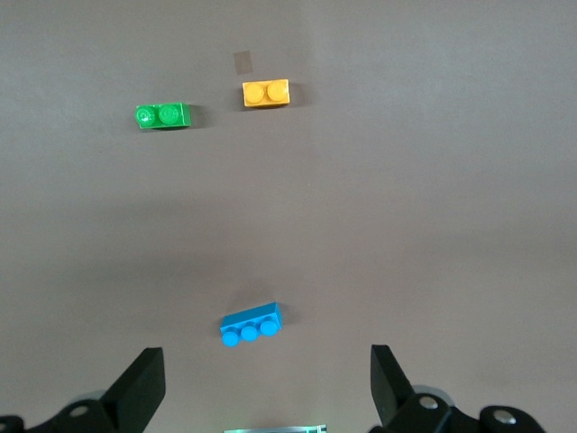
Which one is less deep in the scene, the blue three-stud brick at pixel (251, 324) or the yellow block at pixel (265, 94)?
yellow block
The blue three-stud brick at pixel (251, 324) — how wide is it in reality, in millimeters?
53
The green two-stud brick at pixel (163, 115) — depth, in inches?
18.6
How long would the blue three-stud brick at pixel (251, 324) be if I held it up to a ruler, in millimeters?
101
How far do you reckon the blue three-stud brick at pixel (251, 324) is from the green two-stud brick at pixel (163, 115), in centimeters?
33.7
